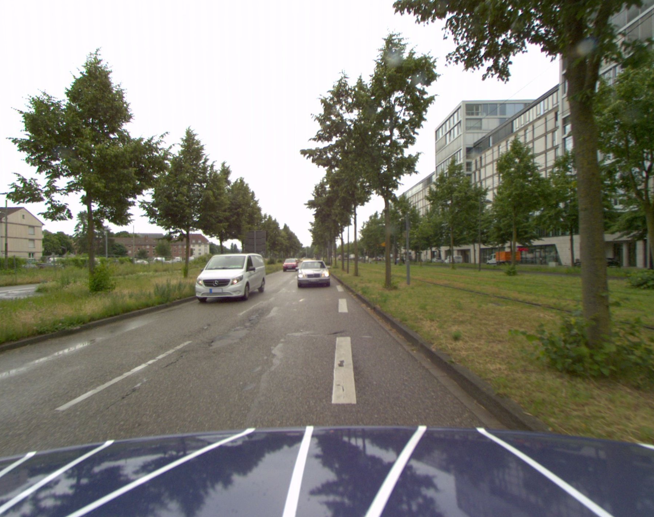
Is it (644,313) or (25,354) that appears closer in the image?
(25,354)

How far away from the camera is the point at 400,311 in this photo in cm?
980

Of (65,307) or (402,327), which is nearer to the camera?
(402,327)

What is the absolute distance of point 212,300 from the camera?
39.2 feet

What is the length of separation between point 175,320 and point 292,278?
17880 millimetres

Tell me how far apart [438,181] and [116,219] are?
28.8m

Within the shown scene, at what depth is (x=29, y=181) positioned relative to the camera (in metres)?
12.1

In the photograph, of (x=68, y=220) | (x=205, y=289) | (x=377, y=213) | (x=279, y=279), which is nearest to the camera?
(x=205, y=289)

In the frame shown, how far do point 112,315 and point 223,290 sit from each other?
3759mm

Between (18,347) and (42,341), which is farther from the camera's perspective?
(42,341)

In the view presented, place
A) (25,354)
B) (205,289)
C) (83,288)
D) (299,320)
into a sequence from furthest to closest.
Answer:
(83,288) → (205,289) → (299,320) → (25,354)

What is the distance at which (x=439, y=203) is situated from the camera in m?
34.2

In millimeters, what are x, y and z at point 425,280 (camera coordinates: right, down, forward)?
(6422, 1469, 22302)

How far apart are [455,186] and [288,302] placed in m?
26.0

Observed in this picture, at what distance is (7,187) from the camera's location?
1146cm

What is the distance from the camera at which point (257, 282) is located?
1451 cm

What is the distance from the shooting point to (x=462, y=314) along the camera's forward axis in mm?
9185

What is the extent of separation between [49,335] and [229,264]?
777cm

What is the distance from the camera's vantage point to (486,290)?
15.8 m

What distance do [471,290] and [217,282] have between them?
37.1 feet

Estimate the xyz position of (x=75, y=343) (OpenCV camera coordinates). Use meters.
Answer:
(-5.38, 1.81, 6.81)

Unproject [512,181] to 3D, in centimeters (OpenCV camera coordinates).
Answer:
(1211, -504, 2262)

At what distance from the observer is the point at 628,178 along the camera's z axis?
16.1 m
